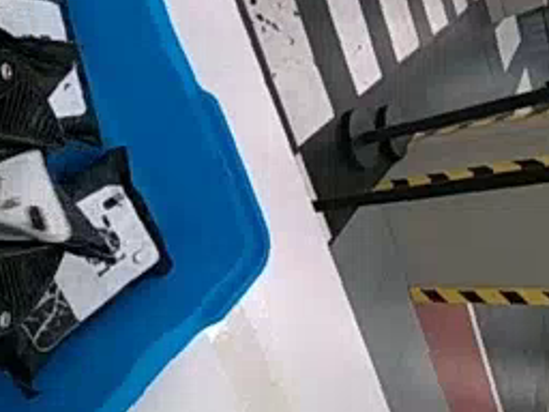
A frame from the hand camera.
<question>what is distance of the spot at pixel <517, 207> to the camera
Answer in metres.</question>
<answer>That's 2.217 metres.</answer>
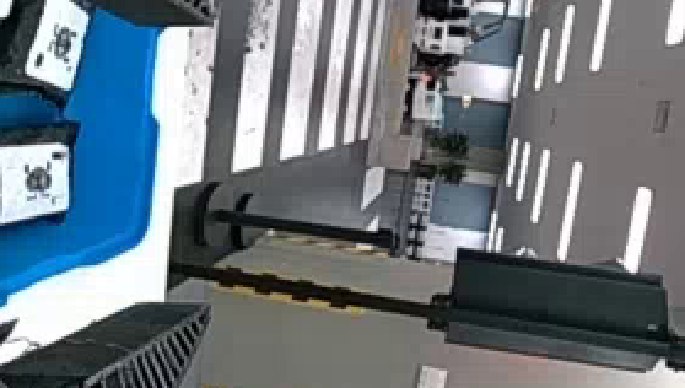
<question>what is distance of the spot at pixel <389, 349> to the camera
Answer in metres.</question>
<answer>That's 2.570 metres.</answer>
